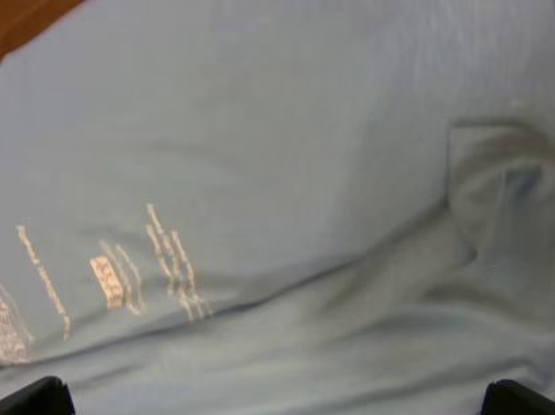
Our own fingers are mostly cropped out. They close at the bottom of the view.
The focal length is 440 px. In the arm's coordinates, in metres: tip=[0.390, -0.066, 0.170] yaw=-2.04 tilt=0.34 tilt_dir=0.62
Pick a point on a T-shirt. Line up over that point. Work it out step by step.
T-shirt: at (257, 214)
Where the gripper would land: (367, 223)
Error right in the image ≈ -0.069 m
Error up in the image ≈ 0.001 m
Image right, in the arm's axes = (cos(yaw), sin(yaw)) = (cos(-2.04), sin(-2.04)) = (-0.452, -0.892)
Image up, in the arm's axes = (-sin(yaw), cos(yaw)) = (0.892, -0.452)
Move = error right × image right + error up × image up = -0.069 × (-0.452, -0.892) + 0.001 × (0.892, -0.452) = (0.032, 0.061) m
New position = tip + move = (0.390, -0.066) + (0.032, 0.061) = (0.422, -0.005) m
Length of the move = √(0.032² + 0.061²) = 0.069 m
Lined up to begin with (within 0.02 m)? 0.069 ≥ 0.02, so no
